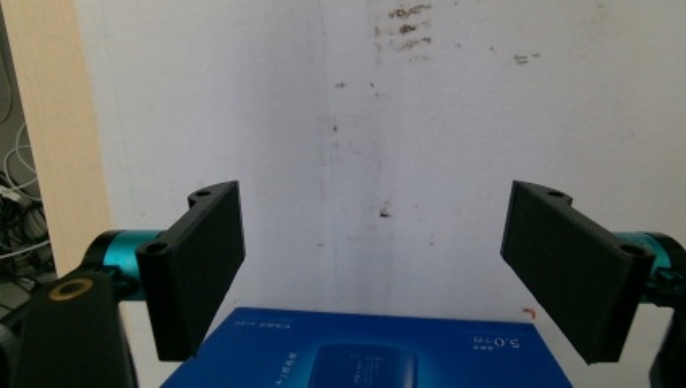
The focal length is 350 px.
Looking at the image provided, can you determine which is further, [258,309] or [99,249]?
[258,309]

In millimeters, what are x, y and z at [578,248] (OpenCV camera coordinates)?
(52, 12, 78)

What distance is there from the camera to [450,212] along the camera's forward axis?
26.5 cm

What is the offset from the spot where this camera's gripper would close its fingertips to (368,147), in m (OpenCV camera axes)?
(0.009, -0.042, 0.152)

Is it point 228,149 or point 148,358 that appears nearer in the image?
point 228,149

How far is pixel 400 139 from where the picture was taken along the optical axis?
26.0 centimetres

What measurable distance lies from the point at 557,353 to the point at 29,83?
1.682 ft

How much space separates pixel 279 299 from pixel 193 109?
0.174 meters

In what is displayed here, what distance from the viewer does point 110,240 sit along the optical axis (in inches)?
3.17

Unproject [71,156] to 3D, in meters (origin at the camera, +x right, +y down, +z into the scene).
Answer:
(-0.255, -0.036, 0.327)

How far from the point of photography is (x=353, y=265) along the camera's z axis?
11.25 inches

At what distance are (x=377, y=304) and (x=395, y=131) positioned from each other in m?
0.141

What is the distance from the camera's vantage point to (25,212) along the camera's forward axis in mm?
1142

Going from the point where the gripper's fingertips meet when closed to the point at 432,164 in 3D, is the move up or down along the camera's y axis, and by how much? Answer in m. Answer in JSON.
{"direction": "up", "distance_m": 0.030}

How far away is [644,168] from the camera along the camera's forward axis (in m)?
0.239

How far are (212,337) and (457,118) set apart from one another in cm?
24.2

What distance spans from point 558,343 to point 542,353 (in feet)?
0.162

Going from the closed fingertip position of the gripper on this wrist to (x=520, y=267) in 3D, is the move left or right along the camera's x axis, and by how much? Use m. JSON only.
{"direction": "right", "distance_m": 0.042}

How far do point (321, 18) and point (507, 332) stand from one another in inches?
10.59

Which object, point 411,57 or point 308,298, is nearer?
point 411,57

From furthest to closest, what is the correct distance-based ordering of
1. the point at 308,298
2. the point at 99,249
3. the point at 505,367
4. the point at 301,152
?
the point at 308,298 > the point at 301,152 > the point at 505,367 > the point at 99,249

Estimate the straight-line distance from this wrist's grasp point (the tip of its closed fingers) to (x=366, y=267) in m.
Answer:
0.179

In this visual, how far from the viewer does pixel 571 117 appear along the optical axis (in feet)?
0.786

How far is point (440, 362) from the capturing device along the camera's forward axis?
0.751 feet

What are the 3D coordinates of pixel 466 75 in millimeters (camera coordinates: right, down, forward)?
(86, -83, 245)

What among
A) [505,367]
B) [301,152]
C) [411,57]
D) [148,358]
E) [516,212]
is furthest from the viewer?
[148,358]

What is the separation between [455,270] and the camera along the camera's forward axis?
0.897ft
